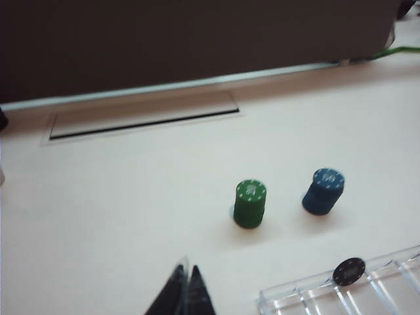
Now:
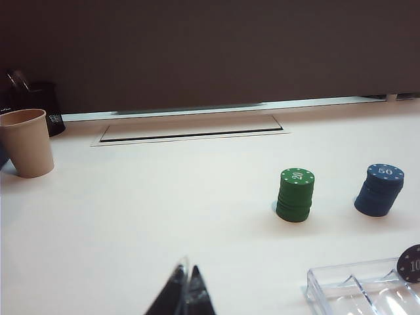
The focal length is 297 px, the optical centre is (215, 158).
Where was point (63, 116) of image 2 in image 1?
[3, 106]
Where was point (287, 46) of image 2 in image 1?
[240, 18]
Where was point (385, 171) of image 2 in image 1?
[328, 178]
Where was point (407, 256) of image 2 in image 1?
[341, 269]
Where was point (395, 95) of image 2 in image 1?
[347, 59]
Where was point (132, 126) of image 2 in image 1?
[82, 115]
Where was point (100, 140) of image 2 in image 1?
[49, 137]
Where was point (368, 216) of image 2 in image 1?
[313, 216]
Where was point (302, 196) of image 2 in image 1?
[256, 208]
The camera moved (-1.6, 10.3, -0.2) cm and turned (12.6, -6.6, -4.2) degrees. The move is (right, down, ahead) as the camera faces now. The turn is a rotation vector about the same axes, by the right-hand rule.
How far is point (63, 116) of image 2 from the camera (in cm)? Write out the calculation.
In image 1: (3, 106)
Lens distortion: small
Without the rotation = (3, 106) rotated by (-12.6, 6.6, 4.2) degrees = (56, 160)
Shift in y = 160 - 116 = 44 px
Pixels from centre = 160 - 158 = 2 px
Depth = (focal length · move down - pixels from centre · move ahead) / shift = (297 · 10.3 - 2 · (-0.2)) / 44 = (3059.1 - (-0.4)) / 44 = 3059.5 / 44 = 69.5 cm
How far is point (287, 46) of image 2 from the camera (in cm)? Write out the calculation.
In image 1: (240, 18)
Lens distortion: small
Without the rotation = (240, 18) rotated by (-12.6, 6.6, 4.2) degrees = (279, 93)
Shift in y = 93 - 46 = 47 px
Pixels from centre = 93 - 158 = -65 px
Depth = (focal length · move down - pixels from centre · move ahead) / shift = (297 · 10.3 - (-65) · (-0.2)) / 47 = (3059.1 - 13) / 47 = 3046.1 / 47 = 64.8 cm
